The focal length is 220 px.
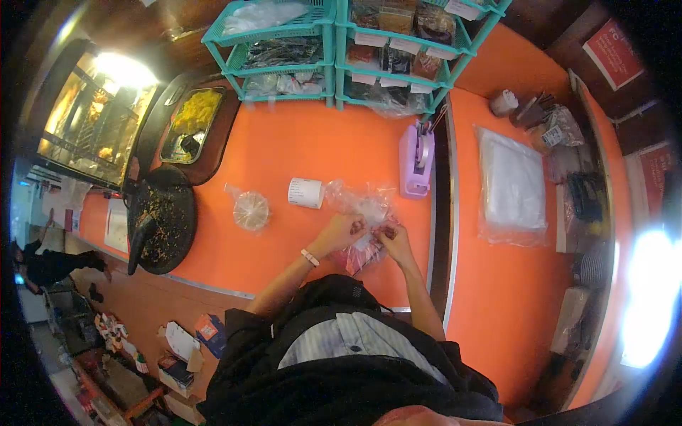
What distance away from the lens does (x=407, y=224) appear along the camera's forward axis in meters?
0.609

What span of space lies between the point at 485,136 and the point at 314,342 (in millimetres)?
656

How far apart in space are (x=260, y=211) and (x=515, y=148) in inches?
29.93

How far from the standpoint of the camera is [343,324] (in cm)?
27.5

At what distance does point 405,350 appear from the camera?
0.757 feet

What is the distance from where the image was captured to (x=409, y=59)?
45.3 cm

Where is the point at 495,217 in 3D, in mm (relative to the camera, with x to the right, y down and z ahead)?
(408, -9, 490)

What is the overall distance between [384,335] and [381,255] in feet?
0.959

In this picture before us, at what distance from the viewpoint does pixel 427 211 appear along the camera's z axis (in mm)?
609

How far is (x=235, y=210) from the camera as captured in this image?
0.475 metres

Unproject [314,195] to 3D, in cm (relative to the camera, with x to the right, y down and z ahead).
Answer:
(-7.6, -6.3, 53.6)

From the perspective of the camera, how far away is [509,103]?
18.56 inches

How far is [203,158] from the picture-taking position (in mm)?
544

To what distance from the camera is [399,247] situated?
45.8 centimetres

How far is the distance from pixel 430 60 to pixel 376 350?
2.175ft

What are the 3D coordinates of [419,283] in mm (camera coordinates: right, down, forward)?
(158, 133, 432)

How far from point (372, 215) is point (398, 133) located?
29.9cm

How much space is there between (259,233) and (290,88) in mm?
441
